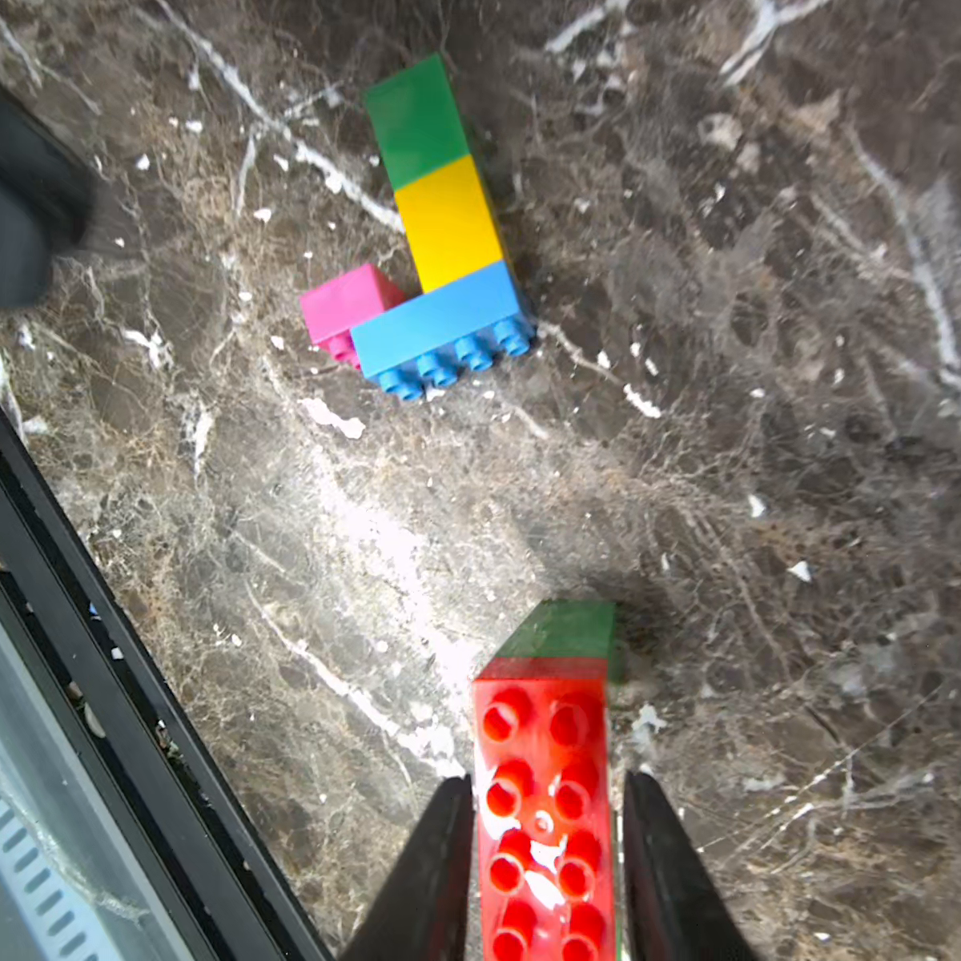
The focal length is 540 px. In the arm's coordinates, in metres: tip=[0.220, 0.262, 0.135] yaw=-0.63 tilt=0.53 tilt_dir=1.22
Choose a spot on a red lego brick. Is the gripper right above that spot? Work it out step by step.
Red lego brick: at (539, 698)
Where the gripper would land: (561, 743)
Offset right in the picture: about -0.006 m
Offset up in the picture: about 0.008 m
Picture right, in the arm's axes = (cos(yaw), sin(yaw)) = (cos(-0.63), sin(-0.63)) = (0.808, -0.589)
Picture up, in the arm's axes = (-sin(yaw), cos(yaw)) = (0.589, 0.808)
Move = offset right * picture right + offset up * picture up = -0.006 * (0.808, -0.589) + 0.008 * (0.589, 0.808) = (0.000, 0.010) m
New position = tip + move = (0.220, 0.262) + (0.000, 0.010) = (0.220, 0.272) m
Length of the move = sqrt(0.000^2 + 0.010^2) = 0.010 m
Lined up (within 0.02 m)? 0.010 < 0.02, so yes
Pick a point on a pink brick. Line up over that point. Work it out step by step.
Pink brick: at (357, 295)
Where the gripper would land: (561, 743)
Offset right in the picture: about -0.087 m
Offset up in the picture: about 0.124 m
Picture right, in the arm's axes = (cos(yaw), sin(yaw)) = (cos(-0.63), sin(-0.63)) = (0.808, -0.589)
Picture up, in the arm's axes = (-sin(yaw), cos(yaw)) = (0.589, 0.808)
Move = offset right * picture right + offset up * picture up = -0.087 * (0.808, -0.589) + 0.124 * (0.589, 0.808) = (0.003, 0.151) m
New position = tip + move = (0.220, 0.262) + (0.003, 0.151) = (0.223, 0.413) m
Length of the move = sqrt(0.003^2 + 0.151^2) = 0.151 m
Lined up to begin with (within 0.02 m)? 0.151 >= 0.02, so no
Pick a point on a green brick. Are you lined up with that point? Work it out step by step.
Green brick: at (411, 105)
Where the gripper would land: (561, 743)
Offset right in the picture: about -0.065 m
Offset up in the picture: about 0.188 m
Picture right, in the arm's axes = (cos(yaw), sin(yaw)) = (cos(-0.63), sin(-0.63)) = (0.808, -0.589)
Picture up, in the arm's axes = (-sin(yaw), cos(yaw)) = (0.589, 0.808)
Move = offset right * picture right + offset up * picture up = -0.065 * (0.808, -0.589) + 0.188 * (0.589, 0.808) = (0.058, 0.190) m
New position = tip + move = (0.220, 0.262) + (0.058, 0.190) = (0.278, 0.452) m
Length of the move = sqrt(0.058^2 + 0.190^2) = 0.199 m
Lined up (within 0.02 m)? 0.199 >= 0.02, so no
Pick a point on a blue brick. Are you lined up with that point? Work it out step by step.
Blue brick: at (437, 335)
Where the gripper would land: (561, 743)
Offset right in the picture: about -0.055 m
Offset up in the picture: about 0.109 m
Picture right, in the arm's axes = (cos(yaw), sin(yaw)) = (cos(-0.63), sin(-0.63)) = (0.808, -0.589)
Picture up, in the arm's axes = (-sin(yaw), cos(yaw)) = (0.589, 0.808)
Move = offset right * picture right + offset up * picture up = -0.055 * (0.808, -0.589) + 0.109 * (0.589, 0.808) = (0.020, 0.120) m
New position = tip + move = (0.220, 0.262) + (0.020, 0.120) = (0.240, 0.382) m
Length of the move = sqrt(0.020^2 + 0.120^2) = 0.122 m
Lined up (within 0.02 m)? 0.122 >= 0.02, so no
